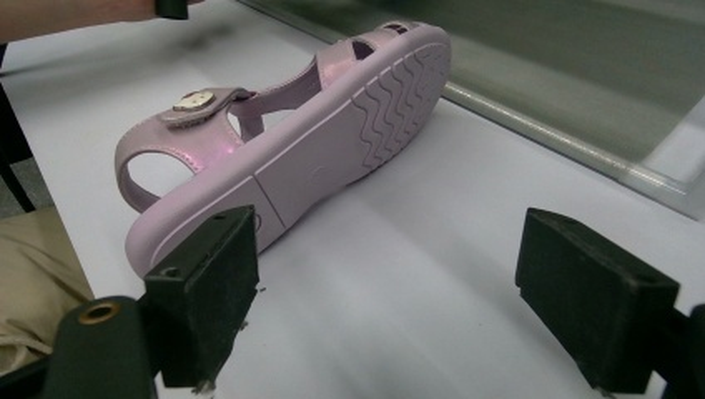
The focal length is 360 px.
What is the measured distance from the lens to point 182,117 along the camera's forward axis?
0.460 ft

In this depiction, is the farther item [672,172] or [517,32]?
[517,32]

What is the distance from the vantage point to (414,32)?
6.25 inches

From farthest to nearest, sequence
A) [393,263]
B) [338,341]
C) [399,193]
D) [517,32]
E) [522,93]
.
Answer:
1. [517,32]
2. [522,93]
3. [399,193]
4. [393,263]
5. [338,341]

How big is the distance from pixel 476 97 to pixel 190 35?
0.280 meters

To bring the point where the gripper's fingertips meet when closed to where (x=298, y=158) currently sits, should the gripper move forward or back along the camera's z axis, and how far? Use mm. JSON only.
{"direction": "forward", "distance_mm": 32}

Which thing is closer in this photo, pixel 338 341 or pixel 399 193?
pixel 338 341

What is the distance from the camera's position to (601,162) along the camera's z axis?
0.598ft

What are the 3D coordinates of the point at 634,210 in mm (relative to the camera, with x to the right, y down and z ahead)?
(133, 5, 168)

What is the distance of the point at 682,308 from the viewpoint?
0.130m

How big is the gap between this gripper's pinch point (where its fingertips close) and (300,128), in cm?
5.2

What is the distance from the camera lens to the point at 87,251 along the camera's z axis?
0.183 meters

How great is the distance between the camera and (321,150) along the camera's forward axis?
0.495ft

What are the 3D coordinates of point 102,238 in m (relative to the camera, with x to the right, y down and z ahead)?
(-0.131, 0.021, 0.188)

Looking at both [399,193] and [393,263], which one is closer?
[393,263]

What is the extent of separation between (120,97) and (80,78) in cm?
6.3

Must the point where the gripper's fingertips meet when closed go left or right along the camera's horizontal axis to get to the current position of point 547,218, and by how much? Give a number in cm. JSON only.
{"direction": "right", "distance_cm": 3.9}

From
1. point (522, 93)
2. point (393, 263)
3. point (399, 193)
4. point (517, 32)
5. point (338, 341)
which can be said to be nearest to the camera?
point (338, 341)

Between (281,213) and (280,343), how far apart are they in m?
0.053

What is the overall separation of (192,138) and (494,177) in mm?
147

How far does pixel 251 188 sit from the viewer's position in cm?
13.7

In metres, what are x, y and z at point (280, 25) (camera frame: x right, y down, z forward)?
(-0.068, -0.164, 0.339)

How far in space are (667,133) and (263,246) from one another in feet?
0.738

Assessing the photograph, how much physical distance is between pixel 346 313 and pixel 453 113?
0.474ft

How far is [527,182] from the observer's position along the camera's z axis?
0.186 metres

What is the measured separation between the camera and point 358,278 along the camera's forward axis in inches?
6.28

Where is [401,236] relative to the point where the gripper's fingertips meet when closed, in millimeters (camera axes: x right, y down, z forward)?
(15, 11, 59)
